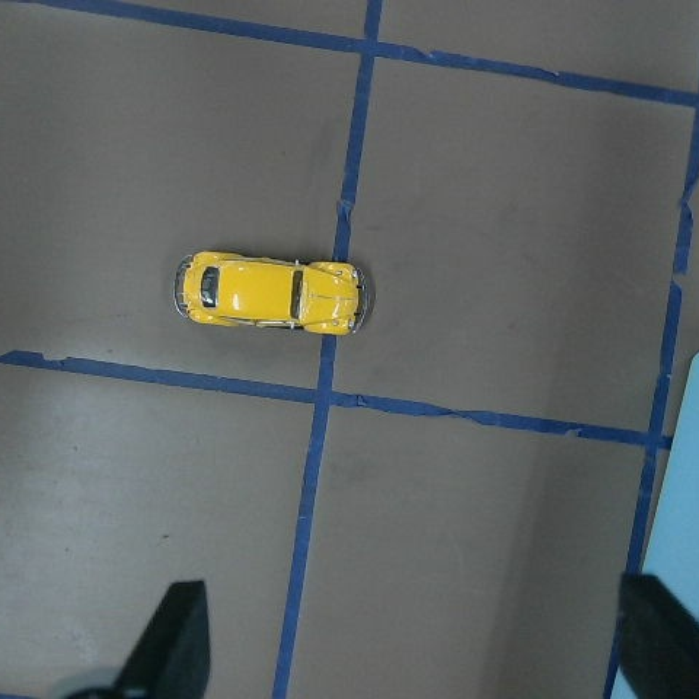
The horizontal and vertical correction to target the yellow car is 100 mm to the left and 73 mm up.
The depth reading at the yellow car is 424 mm.
